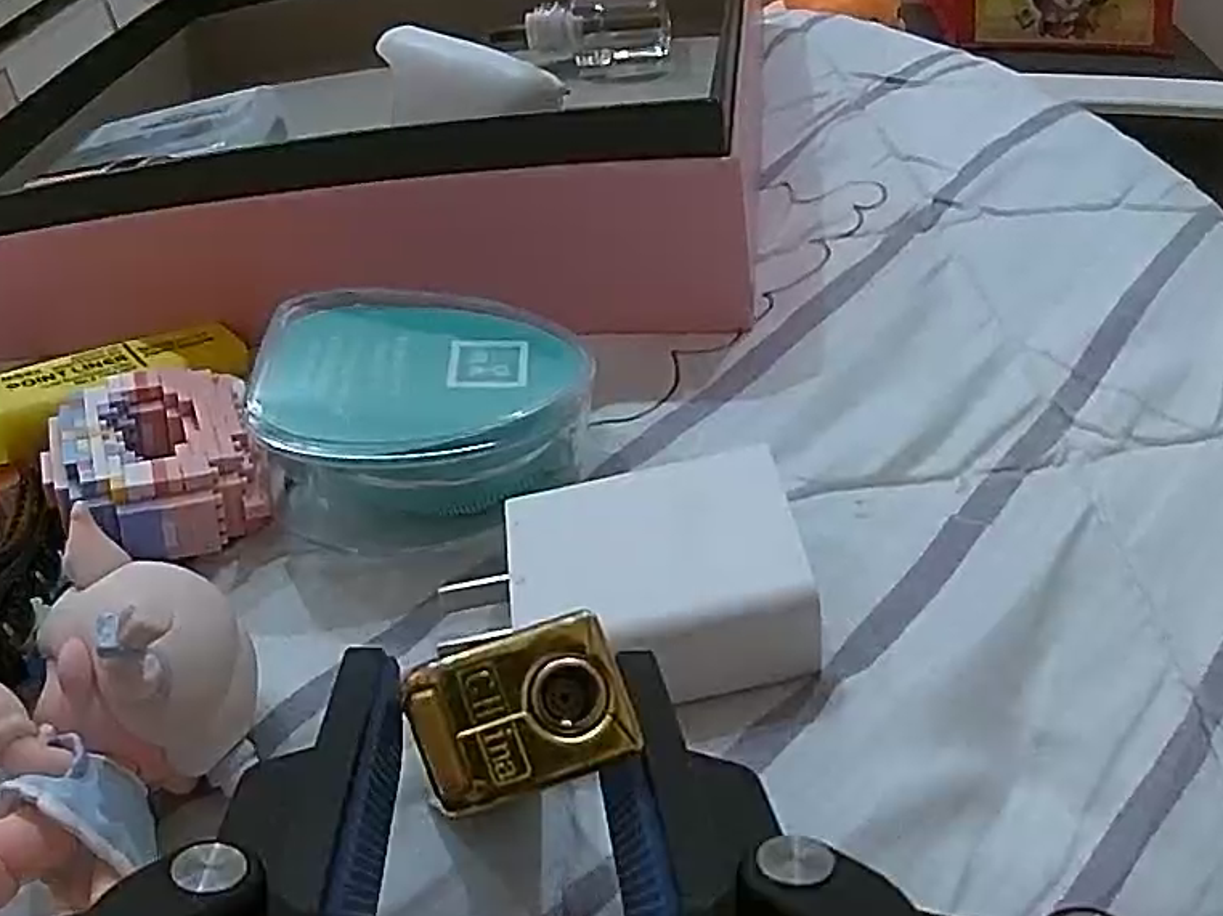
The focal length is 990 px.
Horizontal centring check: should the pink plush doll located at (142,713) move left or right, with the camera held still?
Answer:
Right.
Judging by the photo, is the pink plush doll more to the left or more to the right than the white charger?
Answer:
Left.
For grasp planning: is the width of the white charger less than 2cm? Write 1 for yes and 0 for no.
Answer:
0
